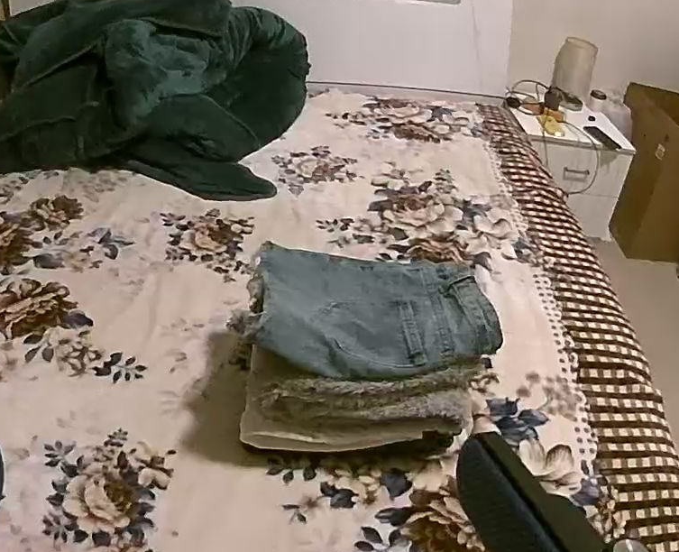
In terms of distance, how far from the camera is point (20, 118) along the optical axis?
1.33m

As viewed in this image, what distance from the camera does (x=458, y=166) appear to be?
155.4cm

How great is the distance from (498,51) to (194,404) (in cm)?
177.0

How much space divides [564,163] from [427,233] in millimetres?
976

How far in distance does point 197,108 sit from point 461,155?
0.78 meters

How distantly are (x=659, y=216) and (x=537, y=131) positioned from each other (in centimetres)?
71.4

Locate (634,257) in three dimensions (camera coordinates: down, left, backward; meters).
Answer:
(-0.076, -1.330, -2.227)

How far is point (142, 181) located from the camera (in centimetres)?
133.8

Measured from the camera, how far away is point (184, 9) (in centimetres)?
152.7

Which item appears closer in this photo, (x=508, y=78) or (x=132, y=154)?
(x=132, y=154)

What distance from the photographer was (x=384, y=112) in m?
1.81

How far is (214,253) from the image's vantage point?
115.6 centimetres

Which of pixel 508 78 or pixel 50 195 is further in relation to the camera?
pixel 508 78

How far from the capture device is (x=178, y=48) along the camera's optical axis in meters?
1.47

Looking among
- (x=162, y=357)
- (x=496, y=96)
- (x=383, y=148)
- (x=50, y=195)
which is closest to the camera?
(x=162, y=357)

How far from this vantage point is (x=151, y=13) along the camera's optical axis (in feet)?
4.91

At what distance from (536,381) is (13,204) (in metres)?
1.27

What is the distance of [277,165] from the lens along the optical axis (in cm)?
148.3

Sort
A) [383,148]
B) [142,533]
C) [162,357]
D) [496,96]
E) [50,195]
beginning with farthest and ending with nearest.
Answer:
[496,96] → [383,148] → [50,195] → [162,357] → [142,533]

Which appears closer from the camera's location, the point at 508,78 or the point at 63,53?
the point at 63,53

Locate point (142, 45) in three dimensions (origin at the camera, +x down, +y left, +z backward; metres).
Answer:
(-0.646, 0.526, -1.373)

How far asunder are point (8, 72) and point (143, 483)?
184.6 centimetres

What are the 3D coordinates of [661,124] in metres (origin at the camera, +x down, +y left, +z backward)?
(-0.589, -1.336, -1.917)
